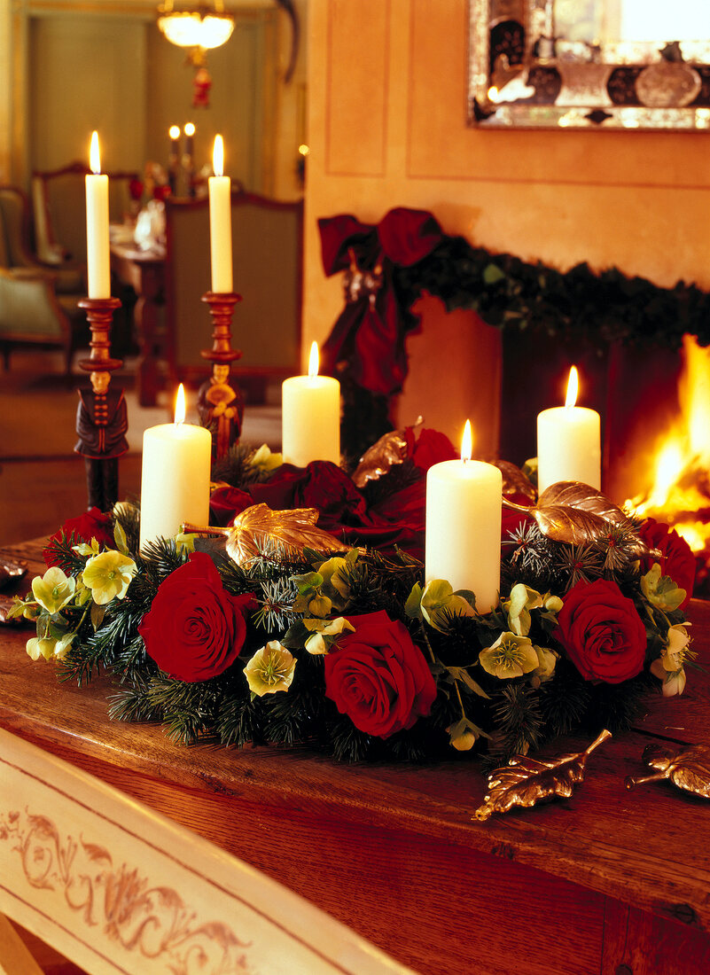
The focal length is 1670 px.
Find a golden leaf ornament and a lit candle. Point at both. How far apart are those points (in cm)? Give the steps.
Golden leaf ornament: pixel (273, 533), depth ≈ 160.8 cm
Lit candle: pixel (465, 526), depth ≈ 154.0 cm
Gap across the image ≈ 18.0 cm
Depth gap = 160.8 - 154.0 = 6.8 cm
Straight-line distance = sqrt(gap across the image^2 + depth gap^2) = sqrt(18.0^2 + 6.8^2) = 19.2 cm
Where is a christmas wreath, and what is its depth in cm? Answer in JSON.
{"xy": [369, 614], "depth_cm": 151.8}
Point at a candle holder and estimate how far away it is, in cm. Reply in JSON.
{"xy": [101, 410], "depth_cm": 205.5}
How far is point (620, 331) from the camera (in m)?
3.091
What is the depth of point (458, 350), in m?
3.635
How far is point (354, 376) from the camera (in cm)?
346.5
